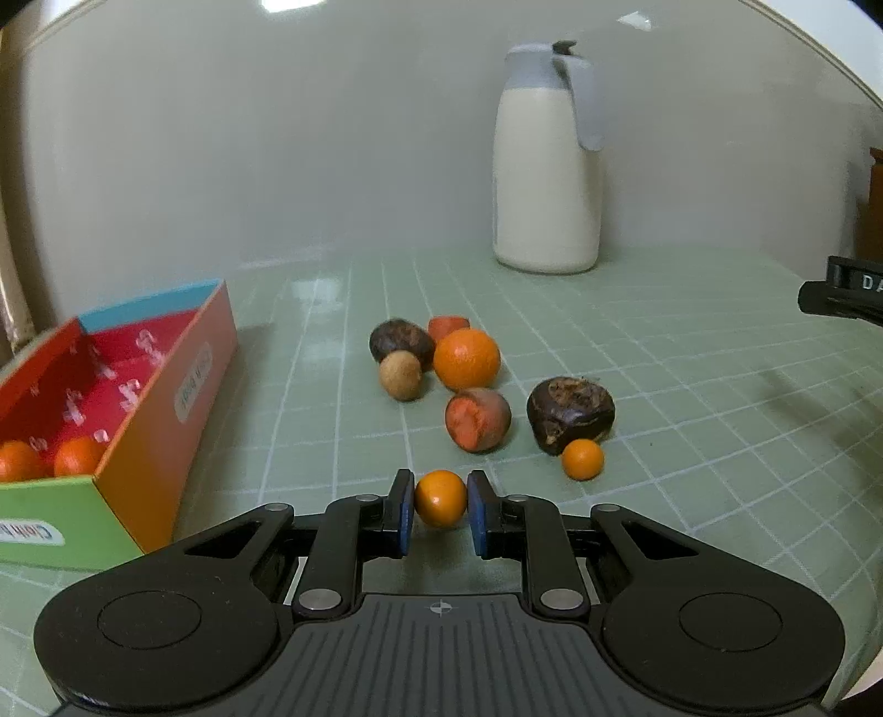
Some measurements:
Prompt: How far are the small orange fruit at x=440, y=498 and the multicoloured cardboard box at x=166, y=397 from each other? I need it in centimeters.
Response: 14.3cm

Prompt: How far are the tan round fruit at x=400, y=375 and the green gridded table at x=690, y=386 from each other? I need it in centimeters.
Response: 18.9cm

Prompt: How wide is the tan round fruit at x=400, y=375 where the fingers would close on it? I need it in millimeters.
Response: 26mm

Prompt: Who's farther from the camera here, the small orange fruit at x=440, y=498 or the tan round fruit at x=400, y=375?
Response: the tan round fruit

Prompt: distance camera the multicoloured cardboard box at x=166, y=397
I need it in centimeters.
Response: 17.2cm

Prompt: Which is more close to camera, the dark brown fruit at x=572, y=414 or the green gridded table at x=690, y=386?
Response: the dark brown fruit

